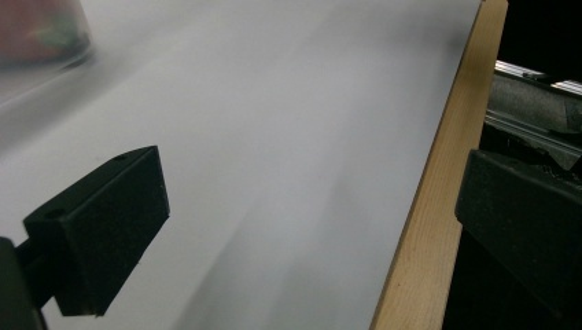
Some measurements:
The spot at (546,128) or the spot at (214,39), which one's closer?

spot at (214,39)

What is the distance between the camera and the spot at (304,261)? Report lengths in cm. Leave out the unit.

13.3

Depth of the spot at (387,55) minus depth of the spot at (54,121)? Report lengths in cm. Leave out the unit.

7.1

